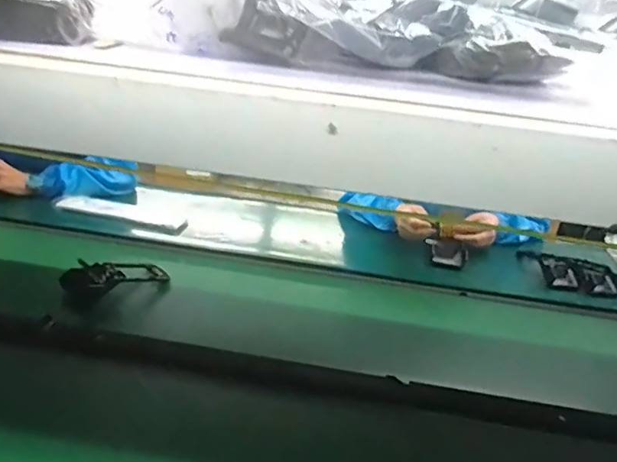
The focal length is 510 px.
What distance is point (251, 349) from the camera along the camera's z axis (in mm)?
828

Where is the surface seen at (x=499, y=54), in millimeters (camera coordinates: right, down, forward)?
(143, -133, 388)

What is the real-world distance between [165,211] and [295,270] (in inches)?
19.16

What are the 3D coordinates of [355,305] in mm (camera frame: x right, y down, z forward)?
(87, 139, 962)

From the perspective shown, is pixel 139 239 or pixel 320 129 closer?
pixel 320 129

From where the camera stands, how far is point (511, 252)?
1231 millimetres

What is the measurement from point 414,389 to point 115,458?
0.427m

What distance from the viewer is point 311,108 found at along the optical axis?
277 mm

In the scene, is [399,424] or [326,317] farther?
[326,317]

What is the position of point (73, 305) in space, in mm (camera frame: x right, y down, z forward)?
(-389, 122, 823)

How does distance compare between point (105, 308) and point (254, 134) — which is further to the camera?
point (105, 308)

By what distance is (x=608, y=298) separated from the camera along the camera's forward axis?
42.31 inches

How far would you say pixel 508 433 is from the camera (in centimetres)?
73.9

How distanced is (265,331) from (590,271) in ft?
2.420

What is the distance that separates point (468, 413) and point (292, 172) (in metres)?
0.603

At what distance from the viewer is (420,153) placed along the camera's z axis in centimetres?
28.4

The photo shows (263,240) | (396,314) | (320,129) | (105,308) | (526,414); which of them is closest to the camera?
(320,129)

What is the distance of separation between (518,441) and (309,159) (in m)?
0.628

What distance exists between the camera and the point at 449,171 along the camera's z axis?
288 mm

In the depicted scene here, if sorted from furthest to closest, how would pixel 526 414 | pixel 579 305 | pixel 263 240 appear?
1. pixel 263 240
2. pixel 579 305
3. pixel 526 414

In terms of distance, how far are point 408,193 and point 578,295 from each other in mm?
951

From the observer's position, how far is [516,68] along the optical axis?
15.89 inches

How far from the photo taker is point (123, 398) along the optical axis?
2.543ft
